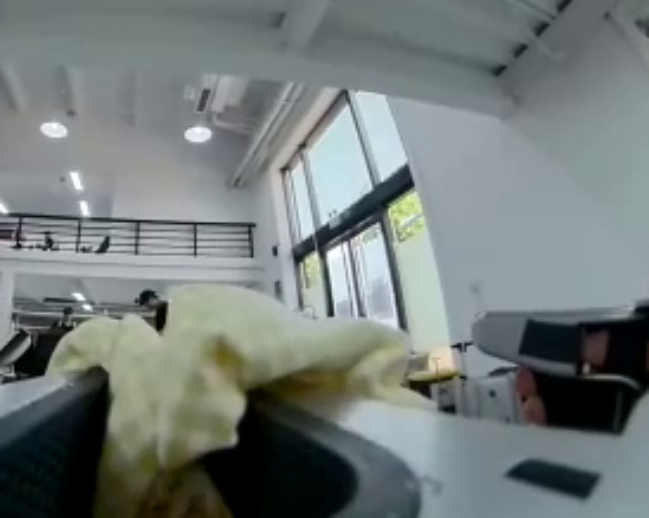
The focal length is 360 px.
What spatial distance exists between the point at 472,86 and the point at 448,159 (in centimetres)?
104.1

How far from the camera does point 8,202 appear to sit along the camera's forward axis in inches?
206.92

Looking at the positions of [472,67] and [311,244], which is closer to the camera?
[472,67]

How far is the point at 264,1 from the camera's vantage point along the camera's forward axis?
170.5cm

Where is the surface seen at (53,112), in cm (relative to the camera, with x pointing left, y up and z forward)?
(553.4, 311.1, 561.7)

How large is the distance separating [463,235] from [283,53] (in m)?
2.466

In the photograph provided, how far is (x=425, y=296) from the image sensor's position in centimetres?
447.6

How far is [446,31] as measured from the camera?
229.0 centimetres

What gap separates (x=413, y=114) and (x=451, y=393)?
2.773 metres

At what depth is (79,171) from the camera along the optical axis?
19.474ft

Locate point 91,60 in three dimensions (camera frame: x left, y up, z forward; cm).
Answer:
(115.8, 106.8, 141.9)

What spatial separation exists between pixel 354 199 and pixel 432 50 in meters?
3.191

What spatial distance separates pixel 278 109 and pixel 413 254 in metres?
3.293

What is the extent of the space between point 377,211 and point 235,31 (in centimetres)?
353.6

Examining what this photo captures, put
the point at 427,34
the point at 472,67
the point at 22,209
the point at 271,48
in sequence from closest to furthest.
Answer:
the point at 271,48, the point at 427,34, the point at 472,67, the point at 22,209

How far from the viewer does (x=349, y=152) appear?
220.26 inches

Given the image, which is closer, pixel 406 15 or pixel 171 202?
pixel 406 15

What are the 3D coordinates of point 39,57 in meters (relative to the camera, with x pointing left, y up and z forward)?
(1.410, 1.066, 1.258)

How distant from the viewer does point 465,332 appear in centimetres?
357.9

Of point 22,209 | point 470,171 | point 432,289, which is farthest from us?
point 22,209

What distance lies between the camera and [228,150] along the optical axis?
25.491ft

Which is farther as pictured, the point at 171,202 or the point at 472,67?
the point at 171,202

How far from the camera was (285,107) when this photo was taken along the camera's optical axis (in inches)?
232.21
